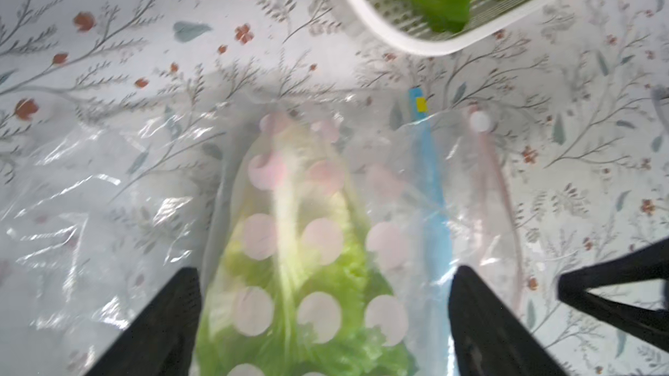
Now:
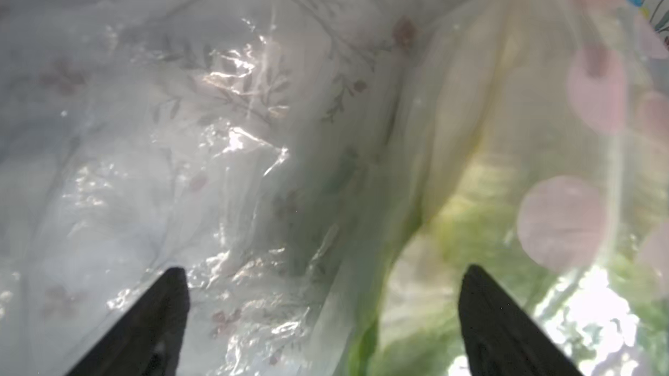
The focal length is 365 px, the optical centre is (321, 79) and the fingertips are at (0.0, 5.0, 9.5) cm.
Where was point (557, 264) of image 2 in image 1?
[261, 257]
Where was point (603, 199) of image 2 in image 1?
[274, 219]
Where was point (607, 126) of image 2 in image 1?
[269, 186]
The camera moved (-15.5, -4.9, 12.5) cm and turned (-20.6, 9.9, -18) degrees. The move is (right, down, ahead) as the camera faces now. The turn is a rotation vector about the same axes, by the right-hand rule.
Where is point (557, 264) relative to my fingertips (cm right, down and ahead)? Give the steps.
In image 1: (261, 257)
Lens distortion: small
Corrected for the turn = (261, 257) rotated by (20.6, -9.9, 18) degrees = (172, 85)
Shift in x = 172 - 557 = -385 px
Pixels from centre = 172 - 321 = -149 px
Depth = (focal length * move right - pixels from centre * move ahead) / shift = (365 * (-15.5) - (-149) * 12.5) / (-385) = (-5657.5 - (-1862.5)) / (-385) = -3795 / (-385) = 9.9 cm
Right of the camera ≈ 6.4 cm
Down from the camera ≈ 4.7 cm
Offset = (right, down, depth) - fingertips = (6.4, 4.7, 9.9) - (0.0, 5.0, 9.5) = (6.4, -0.3, 0.4) cm
Between the fingers? no
